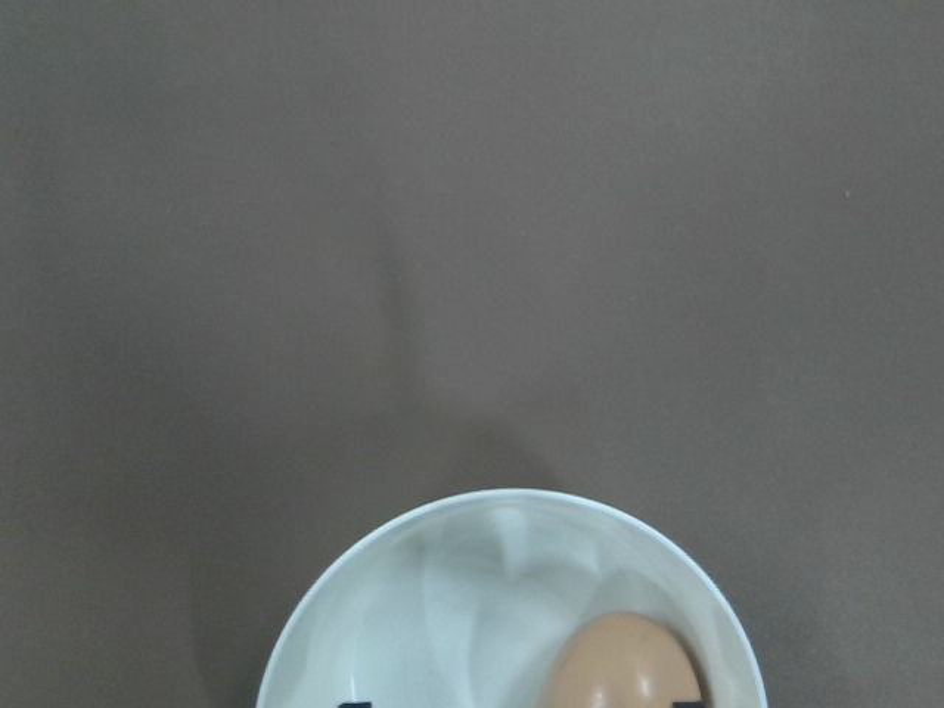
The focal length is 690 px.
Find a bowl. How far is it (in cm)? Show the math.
Location: (450, 608)
Edge pixels: (301, 598), (724, 598)
Span in the image = 724 - 301 = 423 px
Real span ≈ 11.3 cm
Distance = focal length * real span / span in the image = 690 * 11.3 / 423 = 18.4 cm
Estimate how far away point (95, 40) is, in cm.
20.8
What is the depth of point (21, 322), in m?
0.204
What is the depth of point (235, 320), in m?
0.207
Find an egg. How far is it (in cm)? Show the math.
Location: (621, 663)
Edge pixels: (555, 660), (689, 660)
Span in the image = 689 - 555 = 134 px
Real span ≈ 3.6 cm
Distance = focal length * real span / span in the image = 690 * 3.6 / 134 = 18.5 cm
